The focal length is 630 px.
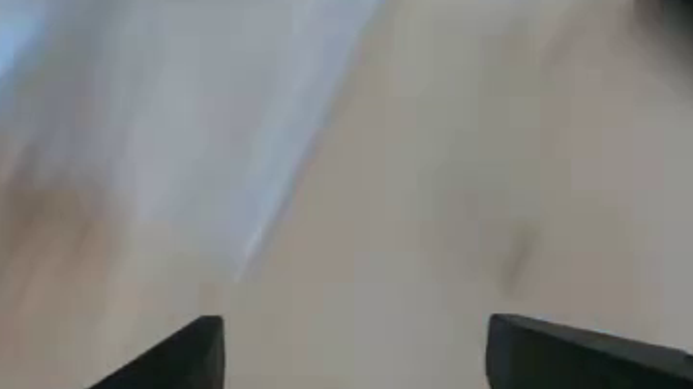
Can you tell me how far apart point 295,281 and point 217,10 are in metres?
0.11

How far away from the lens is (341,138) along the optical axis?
0.22 m

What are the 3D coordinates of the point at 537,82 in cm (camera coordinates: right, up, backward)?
(6.9, 4.1, -23.9)

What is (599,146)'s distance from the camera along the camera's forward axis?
229mm

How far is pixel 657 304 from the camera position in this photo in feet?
0.68

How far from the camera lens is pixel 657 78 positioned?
0.797 feet

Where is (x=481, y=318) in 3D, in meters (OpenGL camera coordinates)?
(0.042, -0.039, -0.200)

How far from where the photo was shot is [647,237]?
0.707 feet

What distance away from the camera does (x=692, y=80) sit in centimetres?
24.3

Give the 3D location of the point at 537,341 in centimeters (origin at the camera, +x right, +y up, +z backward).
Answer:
(2.8, -2.2, -9.4)

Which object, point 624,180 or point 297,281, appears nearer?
point 297,281

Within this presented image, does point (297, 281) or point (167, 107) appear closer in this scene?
point (297, 281)

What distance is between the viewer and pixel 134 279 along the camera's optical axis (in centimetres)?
19.7

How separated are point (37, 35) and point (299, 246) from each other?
0.13 meters

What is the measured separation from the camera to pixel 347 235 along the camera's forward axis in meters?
0.21

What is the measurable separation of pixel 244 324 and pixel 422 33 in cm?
12.9

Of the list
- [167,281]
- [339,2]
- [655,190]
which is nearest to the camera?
[167,281]

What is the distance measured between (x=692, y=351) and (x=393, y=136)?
117 millimetres

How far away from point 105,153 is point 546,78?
0.533 ft

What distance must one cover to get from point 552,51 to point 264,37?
0.356 ft

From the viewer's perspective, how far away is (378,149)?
0.22m

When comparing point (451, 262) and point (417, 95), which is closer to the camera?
point (451, 262)

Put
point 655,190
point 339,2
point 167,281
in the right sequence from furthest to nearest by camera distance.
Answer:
point 339,2 → point 655,190 → point 167,281
